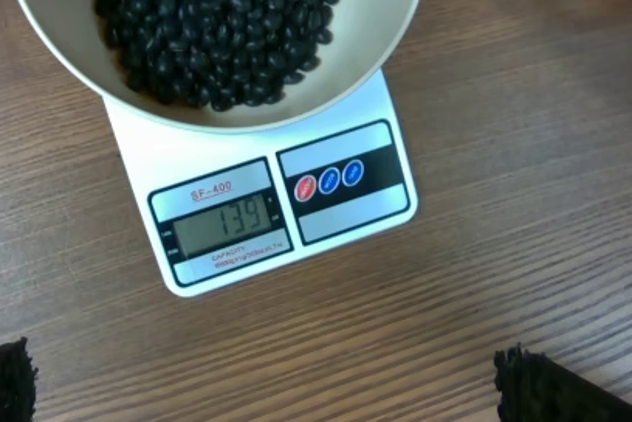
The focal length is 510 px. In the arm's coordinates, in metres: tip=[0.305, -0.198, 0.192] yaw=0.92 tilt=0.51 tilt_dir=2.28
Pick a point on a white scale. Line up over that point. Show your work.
White scale: pixel (363, 219)
Where the gripper would land: (238, 269)
Offset right in the picture ~ 0.072 m
Offset up in the picture ~ 0.028 m
Picture right, in the arm's axes = (cos(yaw), sin(yaw)) = (cos(0.92), sin(0.92)) = (0.606, 0.796)
Picture up, in the arm's axes = (-sin(yaw), cos(yaw)) = (-0.796, 0.606)
Move = offset right * picture right + offset up * picture up = 0.072 * (0.606, 0.796) + 0.028 * (-0.796, 0.606) = (0.021, 0.074) m
Goal = tip + move = (0.305, -0.198) + (0.021, 0.074) = (0.326, -0.124) m
Distance to move = sqrt(0.021**2 + 0.074**2) = 0.077 m
Lined up before moving (within 0.02 m)? 0.077 >= 0.02, so no
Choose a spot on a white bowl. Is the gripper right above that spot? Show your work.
White bowl: pixel (392, 10)
Where the gripper would land: (238, 269)
Offset right in the picture ~ 0.062 m
Offset up in the picture ~ 0.119 m
Picture right, in the arm's axes = (cos(yaw), sin(yaw)) = (cos(0.92), sin(0.92)) = (0.606, 0.796)
Picture up, in the arm's axes = (-sin(yaw), cos(yaw)) = (-0.796, 0.606)
Move = offset right * picture right + offset up * picture up = 0.062 * (0.606, 0.796) + 0.119 * (-0.796, 0.606) = (-0.057, 0.121) m
Goal = tip + move = (0.305, -0.198) + (-0.057, 0.121) = (0.248, -0.077) m
Distance to move = sqrt((-0.057)**2 + 0.121**2) = 0.134 m
Lined up (within 0.02 m)? 0.134 >= 0.02, so no
